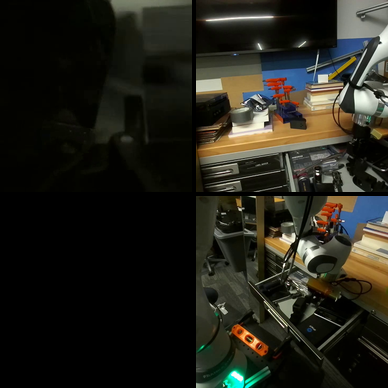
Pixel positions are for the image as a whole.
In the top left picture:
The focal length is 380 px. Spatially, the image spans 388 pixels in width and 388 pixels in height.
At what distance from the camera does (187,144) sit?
146 mm

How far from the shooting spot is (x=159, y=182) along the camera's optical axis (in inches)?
3.86

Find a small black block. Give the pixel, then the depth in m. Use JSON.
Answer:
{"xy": [191, 33], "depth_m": 0.140}

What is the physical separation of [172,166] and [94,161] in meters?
0.037

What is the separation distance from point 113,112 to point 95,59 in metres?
0.059

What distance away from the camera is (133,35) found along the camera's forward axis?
6.99 inches

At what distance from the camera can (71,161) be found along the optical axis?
0.375 feet

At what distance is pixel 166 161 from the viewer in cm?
14.7

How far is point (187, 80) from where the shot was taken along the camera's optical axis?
0.144m

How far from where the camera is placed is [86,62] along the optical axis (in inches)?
5.51

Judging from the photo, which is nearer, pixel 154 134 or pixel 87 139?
pixel 87 139

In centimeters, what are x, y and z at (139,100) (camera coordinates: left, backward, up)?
(-1.8, -15.7, -0.2)

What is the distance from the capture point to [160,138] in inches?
5.95

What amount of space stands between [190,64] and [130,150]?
0.044 meters

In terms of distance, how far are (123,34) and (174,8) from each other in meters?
0.042

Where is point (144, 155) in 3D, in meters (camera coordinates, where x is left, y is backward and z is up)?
(-0.015, -0.115, -0.018)
